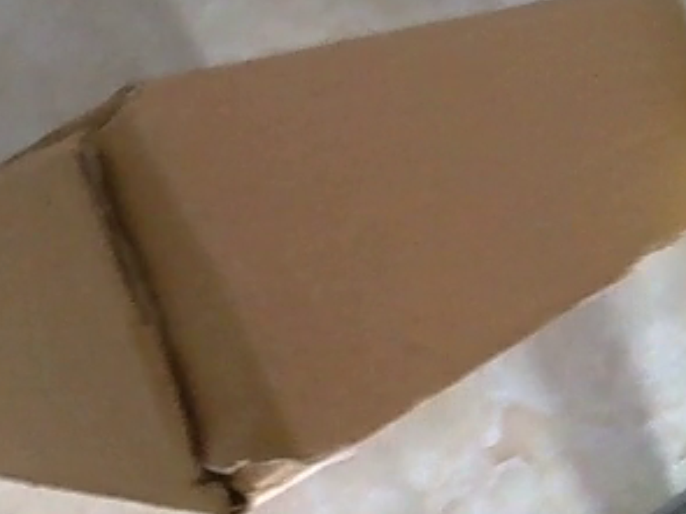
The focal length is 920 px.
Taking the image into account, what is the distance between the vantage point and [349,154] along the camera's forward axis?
0.13 m

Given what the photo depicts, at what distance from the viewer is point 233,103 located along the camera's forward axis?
117 mm

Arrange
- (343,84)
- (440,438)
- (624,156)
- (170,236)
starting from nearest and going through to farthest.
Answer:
(170,236), (343,84), (624,156), (440,438)

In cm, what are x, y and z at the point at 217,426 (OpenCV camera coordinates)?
(-1.6, 2.2, 11.7)

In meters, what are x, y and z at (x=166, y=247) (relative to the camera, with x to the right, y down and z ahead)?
(-0.022, -0.001, 0.112)

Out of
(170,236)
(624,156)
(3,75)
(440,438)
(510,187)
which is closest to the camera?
(170,236)

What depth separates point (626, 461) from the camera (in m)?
0.47

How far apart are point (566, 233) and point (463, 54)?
0.03m

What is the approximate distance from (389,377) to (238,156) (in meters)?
0.04

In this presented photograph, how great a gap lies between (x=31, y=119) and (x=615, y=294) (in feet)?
1.04

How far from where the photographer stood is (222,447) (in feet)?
0.39

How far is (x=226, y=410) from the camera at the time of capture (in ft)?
0.38

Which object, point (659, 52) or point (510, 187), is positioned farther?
point (659, 52)

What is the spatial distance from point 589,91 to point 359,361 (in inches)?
3.07

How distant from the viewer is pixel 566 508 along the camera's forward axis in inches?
17.08

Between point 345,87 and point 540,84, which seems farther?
point 540,84

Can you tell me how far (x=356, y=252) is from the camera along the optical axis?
127 mm

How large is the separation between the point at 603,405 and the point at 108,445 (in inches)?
14.46

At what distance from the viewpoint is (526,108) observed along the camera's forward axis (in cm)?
15.9

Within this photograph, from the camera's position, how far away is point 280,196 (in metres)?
0.12

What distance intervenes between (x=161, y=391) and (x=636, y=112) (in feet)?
0.36

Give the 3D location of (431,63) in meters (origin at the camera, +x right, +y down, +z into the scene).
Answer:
(0.013, -0.029, 0.145)

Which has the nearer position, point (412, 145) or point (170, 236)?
point (170, 236)
